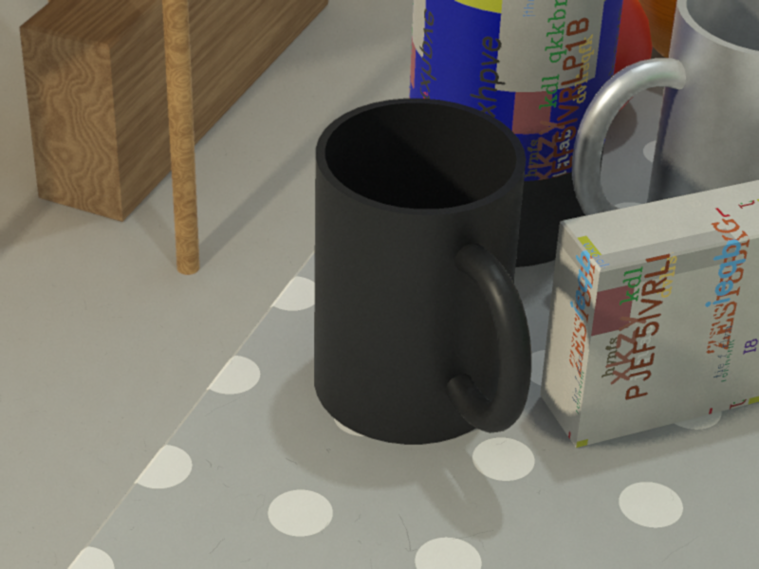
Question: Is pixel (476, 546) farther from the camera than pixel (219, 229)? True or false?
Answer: False.

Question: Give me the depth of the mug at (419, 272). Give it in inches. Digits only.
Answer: 21.1

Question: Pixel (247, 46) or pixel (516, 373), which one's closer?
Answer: pixel (516, 373)

